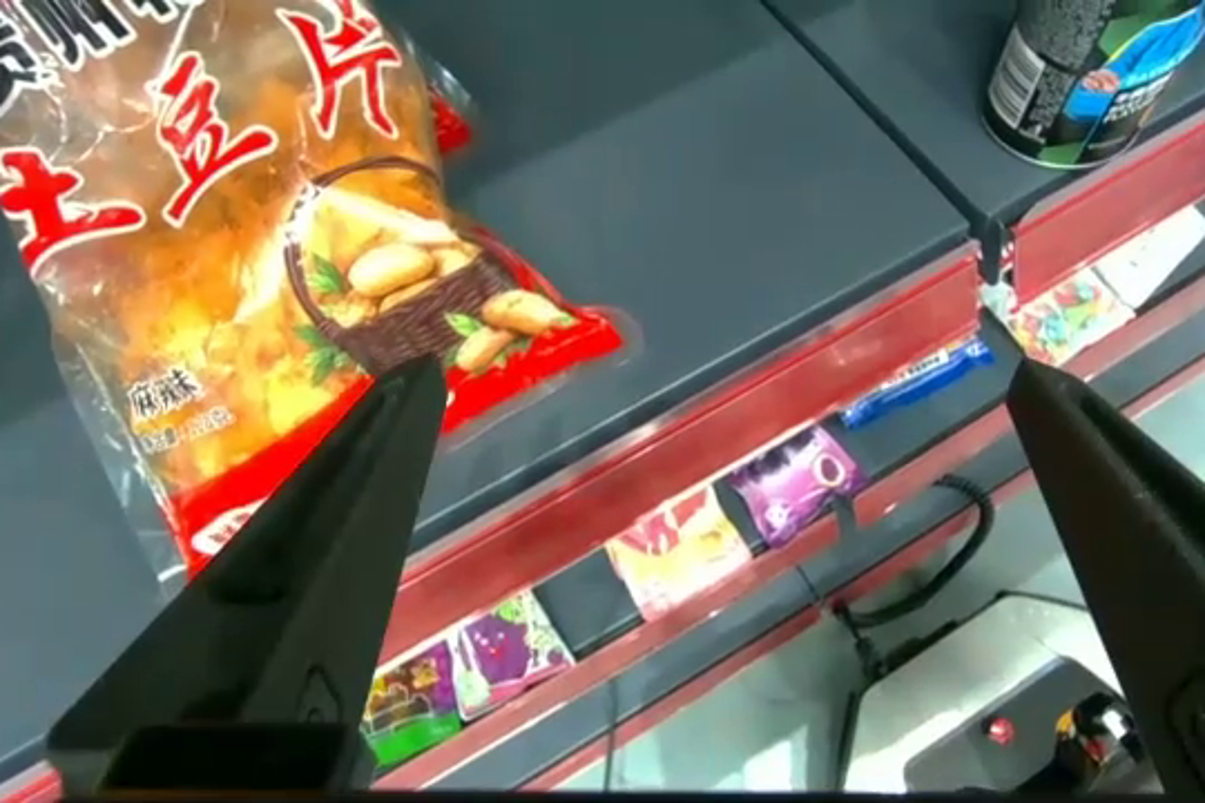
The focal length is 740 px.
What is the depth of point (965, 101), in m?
0.33
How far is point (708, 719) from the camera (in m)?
1.05
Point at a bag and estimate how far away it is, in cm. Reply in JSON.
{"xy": [255, 246], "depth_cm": 23.4}
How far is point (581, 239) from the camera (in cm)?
31.3
